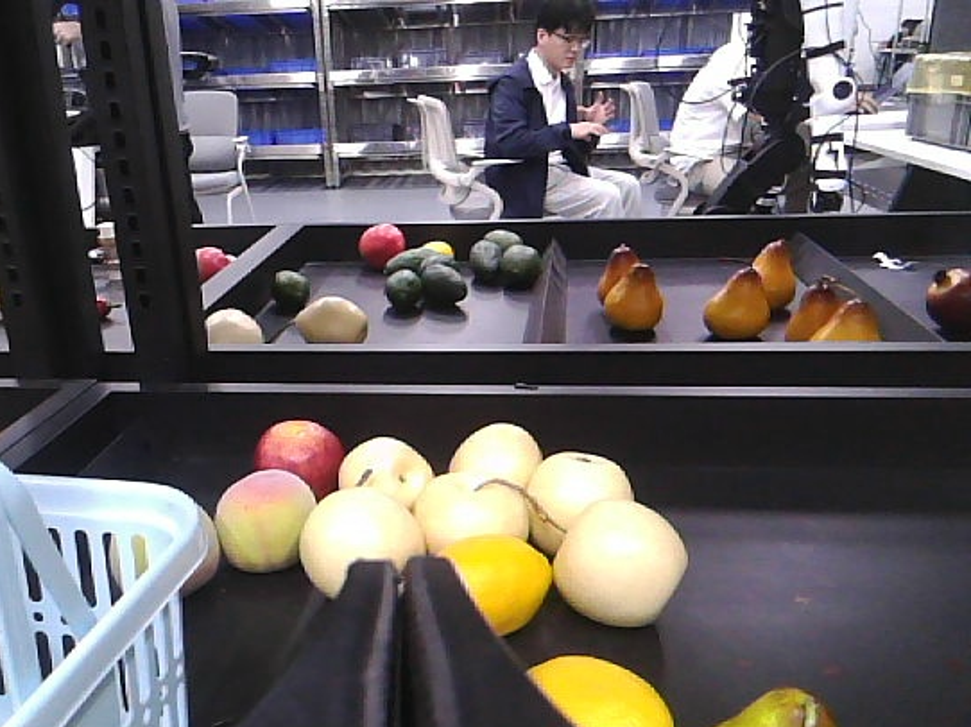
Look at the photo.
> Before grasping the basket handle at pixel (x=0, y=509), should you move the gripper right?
No
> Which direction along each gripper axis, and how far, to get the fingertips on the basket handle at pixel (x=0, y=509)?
Left 12.9 cm / down 6.8 cm / forward 16.3 cm
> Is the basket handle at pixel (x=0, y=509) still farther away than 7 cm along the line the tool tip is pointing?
Yes
